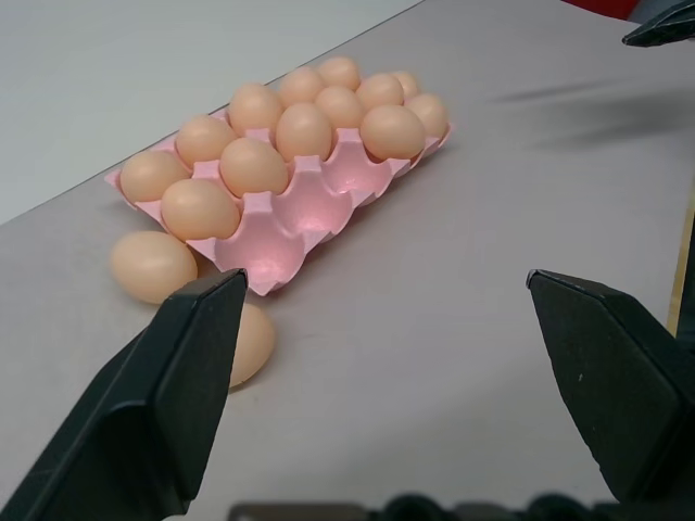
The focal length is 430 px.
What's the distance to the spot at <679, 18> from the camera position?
around 290 millimeters
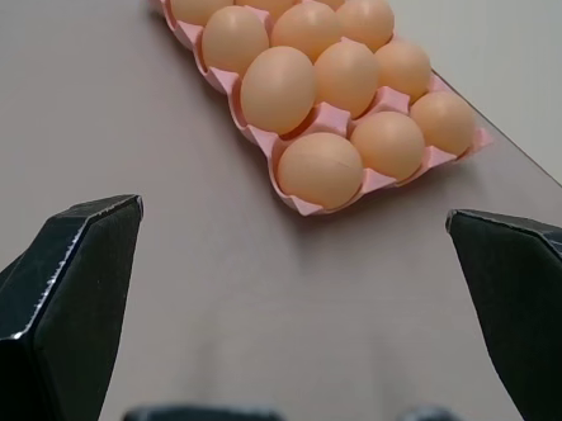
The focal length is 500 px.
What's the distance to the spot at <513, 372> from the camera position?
around 84 millimeters
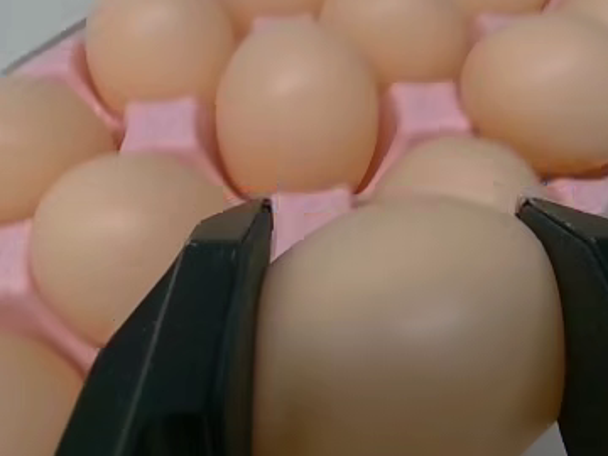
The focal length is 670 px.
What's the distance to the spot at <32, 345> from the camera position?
around 122 millimeters
